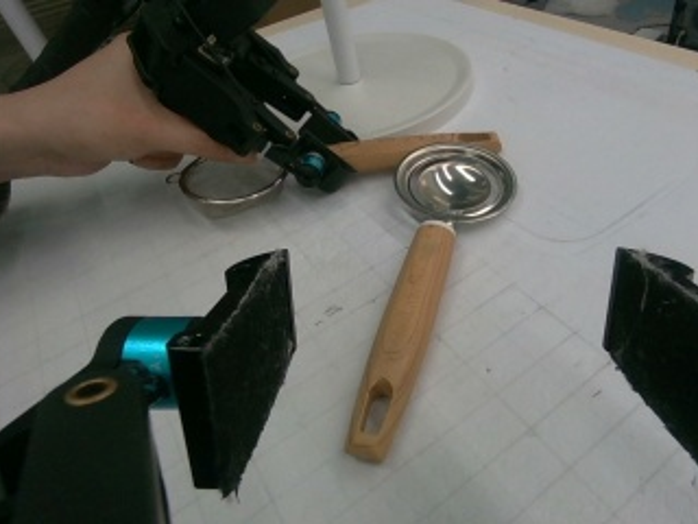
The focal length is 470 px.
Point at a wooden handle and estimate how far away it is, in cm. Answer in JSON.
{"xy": [406, 328], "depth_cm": 20.1}
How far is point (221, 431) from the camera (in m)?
0.070
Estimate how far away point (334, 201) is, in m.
0.302
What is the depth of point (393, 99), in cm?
36.8
